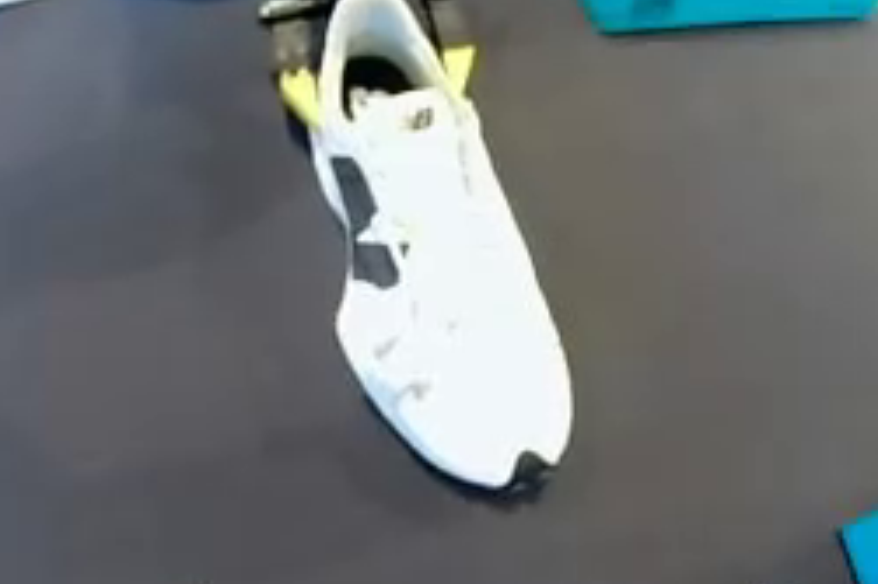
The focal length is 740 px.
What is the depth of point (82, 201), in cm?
44.8
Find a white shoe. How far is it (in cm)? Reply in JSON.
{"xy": [449, 337], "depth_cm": 35.8}
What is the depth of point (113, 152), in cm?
46.5
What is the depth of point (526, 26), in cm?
54.2
